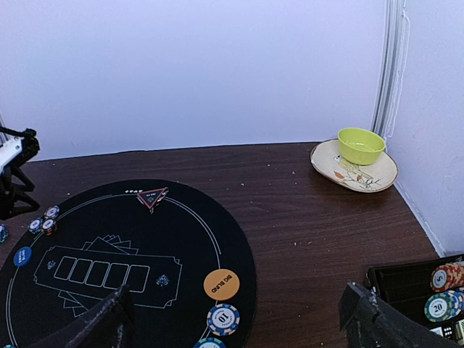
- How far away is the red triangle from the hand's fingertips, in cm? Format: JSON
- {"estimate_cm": 41.1}
